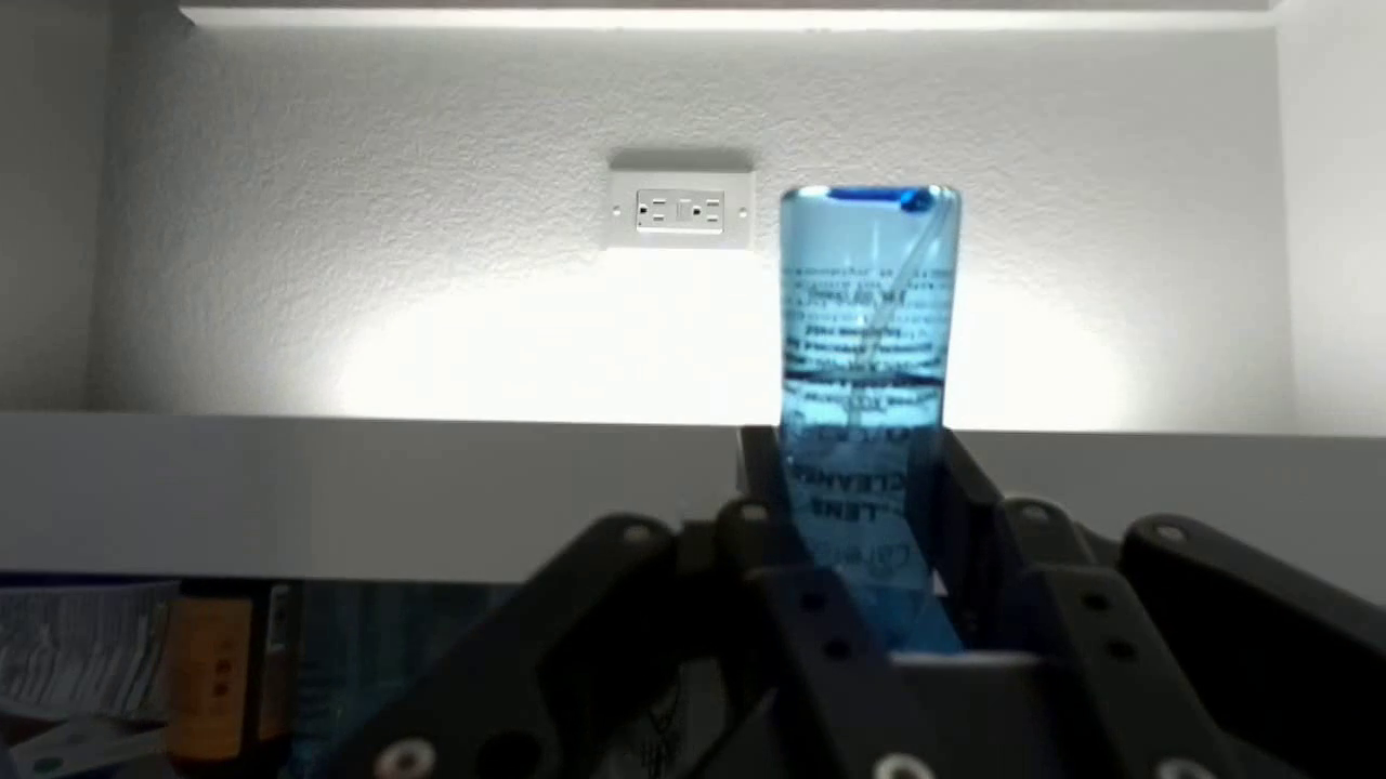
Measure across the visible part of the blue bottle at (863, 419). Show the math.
Real size ~ 3.1 cm
Edge pixels: (781, 419), (942, 419)
Apparent size = 942 - 781 = 161 px
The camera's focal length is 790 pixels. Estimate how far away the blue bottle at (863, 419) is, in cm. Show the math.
Depth = focal length * real size / apparent size = 790 * 3.1 / 161 = 15.2 cm
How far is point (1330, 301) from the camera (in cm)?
56.3
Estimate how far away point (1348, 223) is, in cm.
54.6
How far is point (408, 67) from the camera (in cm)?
62.6
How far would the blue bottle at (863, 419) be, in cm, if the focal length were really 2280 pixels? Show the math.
Depth = focal length * real size / apparent size = 2280 * 3.1 / 161 = 43.9 cm
